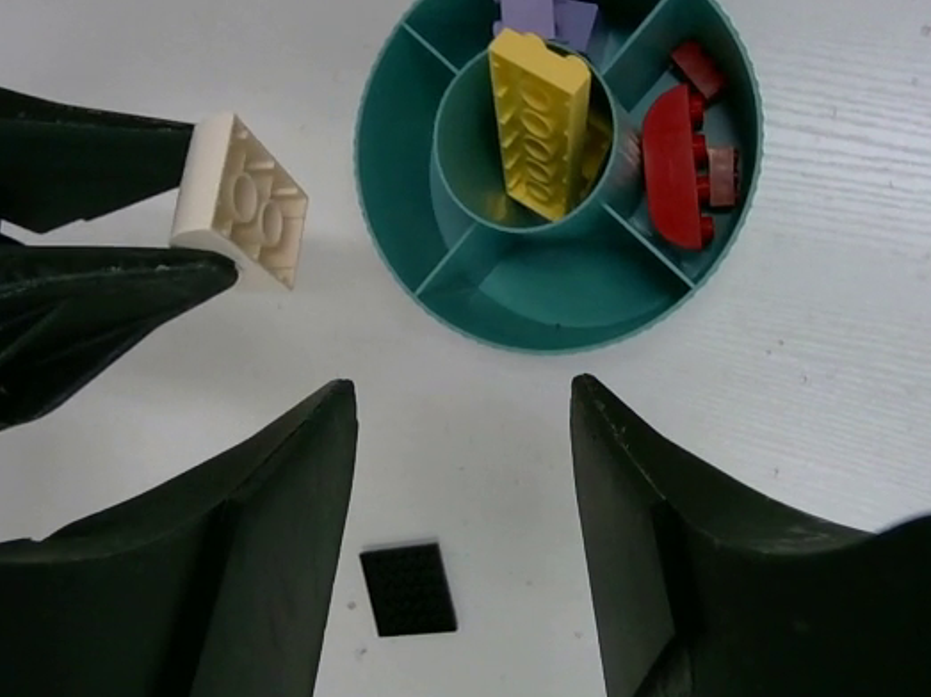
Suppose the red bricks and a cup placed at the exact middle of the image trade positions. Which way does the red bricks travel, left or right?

left

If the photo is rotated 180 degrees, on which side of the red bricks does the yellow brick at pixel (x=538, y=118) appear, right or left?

right

